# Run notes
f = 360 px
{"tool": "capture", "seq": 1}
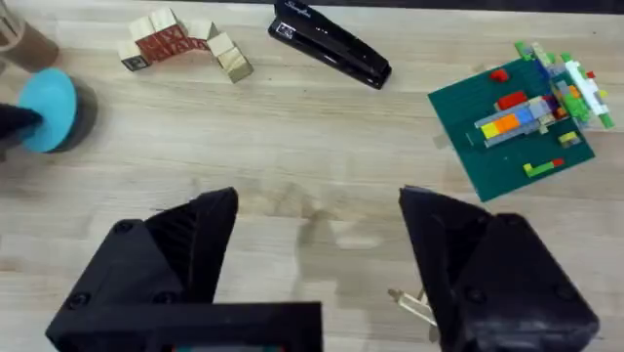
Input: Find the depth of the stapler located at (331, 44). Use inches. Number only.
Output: 18.4
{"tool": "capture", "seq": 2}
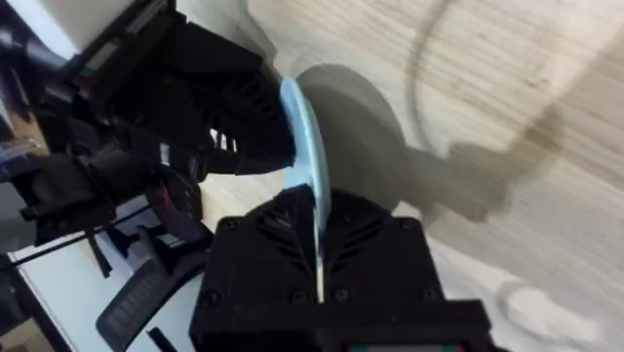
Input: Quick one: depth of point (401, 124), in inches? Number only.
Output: 7.7
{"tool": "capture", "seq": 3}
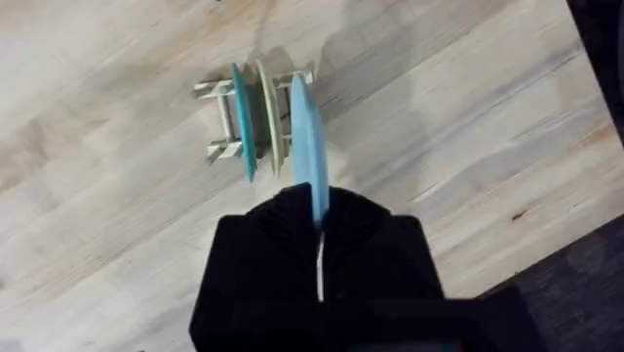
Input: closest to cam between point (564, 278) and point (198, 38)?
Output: point (198, 38)
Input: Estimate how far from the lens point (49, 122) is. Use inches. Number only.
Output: 15.5
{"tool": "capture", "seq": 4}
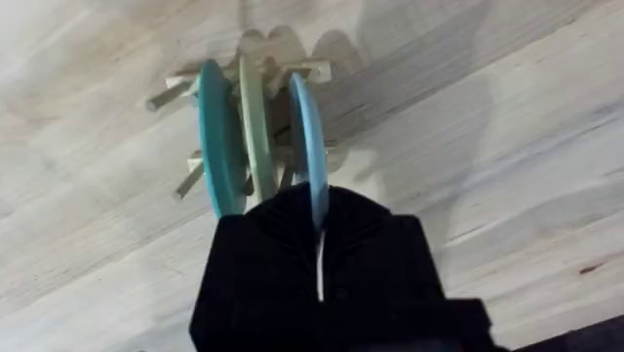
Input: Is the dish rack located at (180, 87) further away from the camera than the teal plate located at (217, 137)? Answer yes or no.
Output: yes
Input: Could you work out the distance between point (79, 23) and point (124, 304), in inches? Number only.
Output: 11.2
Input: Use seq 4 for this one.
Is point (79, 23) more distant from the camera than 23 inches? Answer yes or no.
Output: no
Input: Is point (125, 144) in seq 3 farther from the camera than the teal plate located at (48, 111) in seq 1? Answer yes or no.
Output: no
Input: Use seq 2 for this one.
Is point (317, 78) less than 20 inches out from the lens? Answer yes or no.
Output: yes
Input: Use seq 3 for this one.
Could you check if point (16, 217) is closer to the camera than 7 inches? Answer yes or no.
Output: no
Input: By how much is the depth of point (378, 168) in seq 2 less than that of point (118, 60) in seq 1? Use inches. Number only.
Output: 11.9
